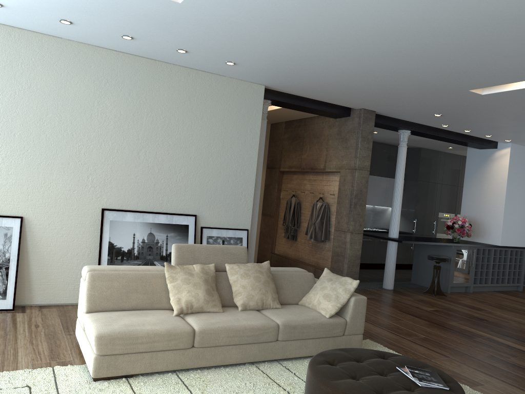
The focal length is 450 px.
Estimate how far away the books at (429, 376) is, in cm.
309.3
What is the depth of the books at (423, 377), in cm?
309.6
